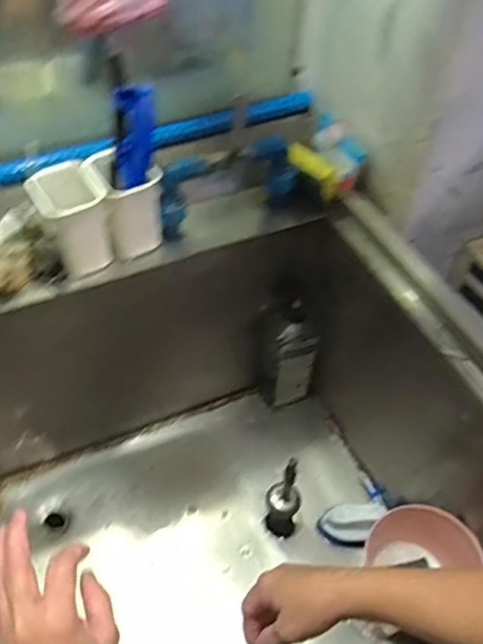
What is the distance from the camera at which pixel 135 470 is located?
1053 mm

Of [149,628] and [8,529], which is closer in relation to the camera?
[8,529]

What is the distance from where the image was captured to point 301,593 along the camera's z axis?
0.510 metres

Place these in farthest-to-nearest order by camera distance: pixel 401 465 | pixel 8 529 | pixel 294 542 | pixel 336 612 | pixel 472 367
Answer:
pixel 401 465 → pixel 294 542 → pixel 472 367 → pixel 336 612 → pixel 8 529

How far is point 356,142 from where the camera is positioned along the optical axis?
84.2cm

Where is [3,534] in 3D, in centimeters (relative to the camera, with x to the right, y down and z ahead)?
(-18.1, 16.2, 43.9)

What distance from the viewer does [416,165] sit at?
0.792 meters

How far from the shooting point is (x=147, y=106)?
70.0 centimetres

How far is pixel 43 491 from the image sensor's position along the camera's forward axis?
38.84 inches

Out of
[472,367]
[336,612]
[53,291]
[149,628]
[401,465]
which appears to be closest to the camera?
[336,612]

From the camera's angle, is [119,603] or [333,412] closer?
[119,603]

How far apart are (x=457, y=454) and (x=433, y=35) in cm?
66.9

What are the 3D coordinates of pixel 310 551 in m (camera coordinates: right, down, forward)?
(0.112, 0.376, 0.951)

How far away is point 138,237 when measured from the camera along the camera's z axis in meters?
0.798

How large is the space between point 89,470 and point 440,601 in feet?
2.346

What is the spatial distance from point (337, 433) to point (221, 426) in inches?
8.68

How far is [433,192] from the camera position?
0.813 meters

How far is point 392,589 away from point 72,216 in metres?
0.528

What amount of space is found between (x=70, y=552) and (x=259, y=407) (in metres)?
0.697

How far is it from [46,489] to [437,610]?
726 millimetres

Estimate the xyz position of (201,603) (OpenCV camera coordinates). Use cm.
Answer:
(-6.2, 43.0, 87.9)

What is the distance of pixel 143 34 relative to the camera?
0.865 meters
